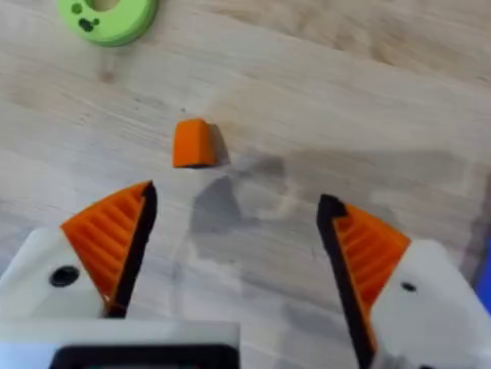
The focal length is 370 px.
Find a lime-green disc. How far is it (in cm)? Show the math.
Position in the image: (110, 27)
Edge pixels: (65, 23), (150, 23)
Size in pixels = 150 - 65 = 85 px
Actual size ≈ 7.6 cm
Depth = focal length · actual size / size in pixels = 370 · 7.6 / 85 = 33.1 cm
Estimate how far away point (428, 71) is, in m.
0.329
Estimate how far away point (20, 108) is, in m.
0.362
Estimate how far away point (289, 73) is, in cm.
33.9
